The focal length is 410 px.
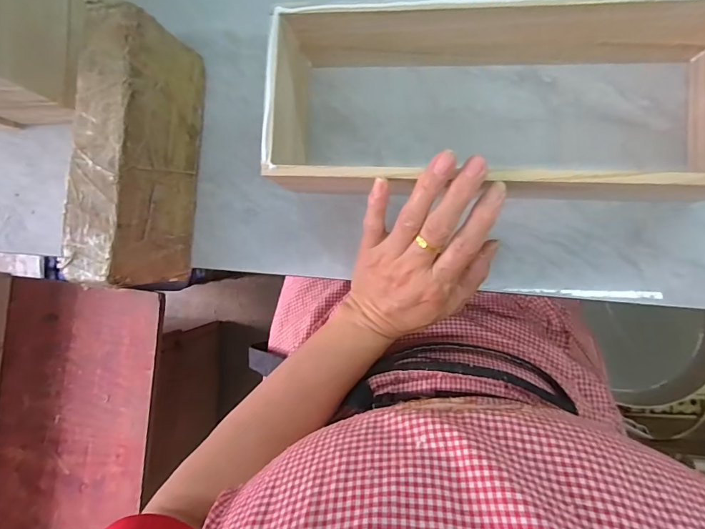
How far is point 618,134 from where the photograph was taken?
1.097ft

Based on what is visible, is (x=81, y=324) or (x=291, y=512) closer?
(x=291, y=512)

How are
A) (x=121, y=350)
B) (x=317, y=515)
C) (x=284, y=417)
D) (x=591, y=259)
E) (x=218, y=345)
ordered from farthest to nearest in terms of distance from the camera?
(x=218, y=345) > (x=121, y=350) > (x=591, y=259) > (x=284, y=417) > (x=317, y=515)

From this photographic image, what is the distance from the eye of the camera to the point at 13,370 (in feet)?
2.35

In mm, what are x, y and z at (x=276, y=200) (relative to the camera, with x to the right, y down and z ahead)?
(-72, -62, 391)

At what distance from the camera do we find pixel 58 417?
0.70 m

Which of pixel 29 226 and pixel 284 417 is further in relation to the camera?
pixel 29 226

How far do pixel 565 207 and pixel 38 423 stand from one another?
840 mm

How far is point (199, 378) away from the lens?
103.0 centimetres

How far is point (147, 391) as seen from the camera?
2.221 feet

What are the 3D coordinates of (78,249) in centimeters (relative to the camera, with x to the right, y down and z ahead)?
(-20.0, -1.2, 30.4)

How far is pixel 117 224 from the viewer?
0.30 meters

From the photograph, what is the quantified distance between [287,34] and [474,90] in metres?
0.17

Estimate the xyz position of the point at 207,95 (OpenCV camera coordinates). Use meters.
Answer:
(-0.138, -0.163, 0.389)

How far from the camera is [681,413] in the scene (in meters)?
0.69

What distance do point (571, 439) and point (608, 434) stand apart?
0.03m

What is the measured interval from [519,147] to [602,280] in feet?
0.44

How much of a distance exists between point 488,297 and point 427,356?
0.398 ft

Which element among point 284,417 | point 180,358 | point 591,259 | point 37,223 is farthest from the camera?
point 180,358

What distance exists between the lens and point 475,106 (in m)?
0.35

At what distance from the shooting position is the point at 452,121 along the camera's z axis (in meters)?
0.36

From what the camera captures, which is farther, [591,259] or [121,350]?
[121,350]

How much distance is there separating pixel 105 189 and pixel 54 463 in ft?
2.09
